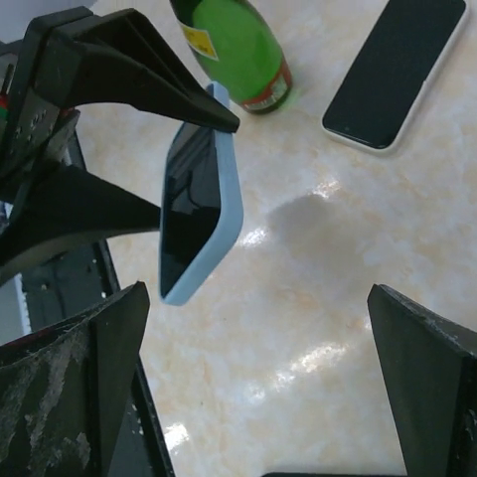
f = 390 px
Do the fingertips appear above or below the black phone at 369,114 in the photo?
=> In the photo, the fingertips are below the black phone at 369,114.
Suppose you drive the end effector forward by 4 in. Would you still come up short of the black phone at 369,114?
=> yes
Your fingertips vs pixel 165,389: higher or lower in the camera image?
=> The fingertips are higher in the camera image.
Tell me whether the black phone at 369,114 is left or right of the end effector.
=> Should be right.
